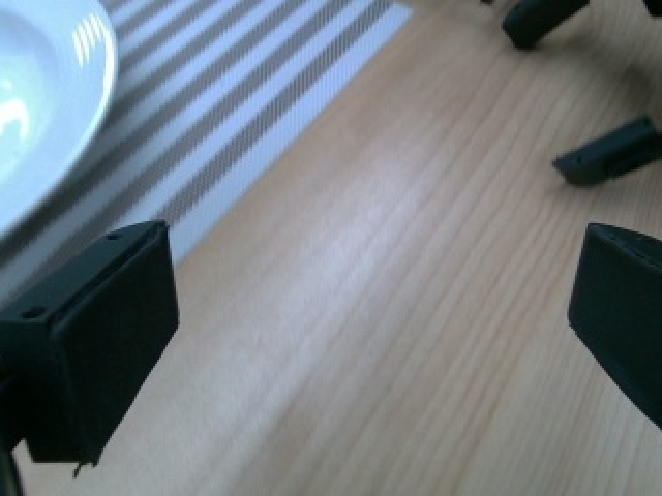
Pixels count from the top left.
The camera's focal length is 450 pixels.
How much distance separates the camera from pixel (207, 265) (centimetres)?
19.5 centimetres

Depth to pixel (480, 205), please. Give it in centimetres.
20.7 centimetres

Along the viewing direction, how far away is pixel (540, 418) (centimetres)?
16.2 centimetres

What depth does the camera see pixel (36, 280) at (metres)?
0.193 metres

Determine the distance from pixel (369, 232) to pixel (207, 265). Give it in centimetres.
7.2 centimetres

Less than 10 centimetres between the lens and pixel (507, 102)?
Nope

